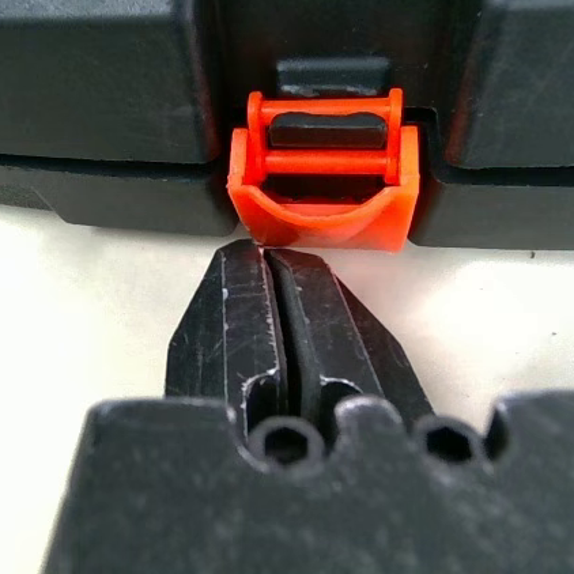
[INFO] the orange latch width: 2.6 cm
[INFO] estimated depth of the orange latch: 7.8 cm
